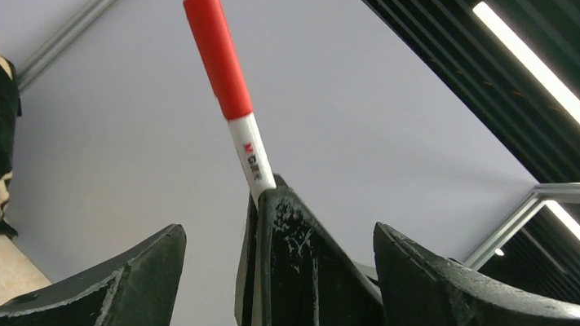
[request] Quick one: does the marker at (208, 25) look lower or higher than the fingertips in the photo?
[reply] In the photo, the marker at (208, 25) appears higher than the fingertips.
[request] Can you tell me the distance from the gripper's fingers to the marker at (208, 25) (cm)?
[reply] Estimated at 8.3 centimeters.
